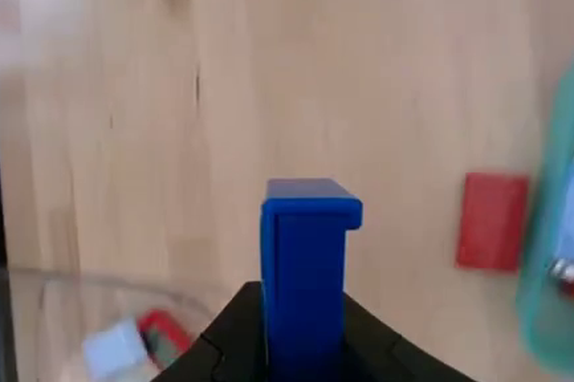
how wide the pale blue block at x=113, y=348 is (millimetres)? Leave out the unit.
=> 37
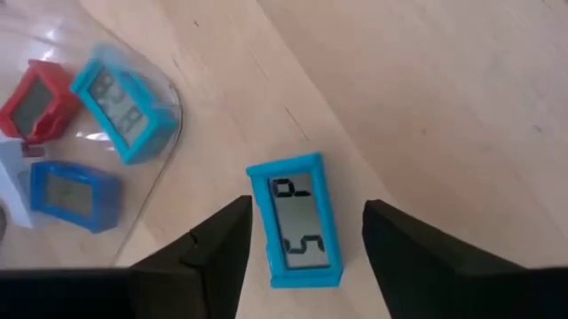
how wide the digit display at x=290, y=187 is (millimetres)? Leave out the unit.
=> 20
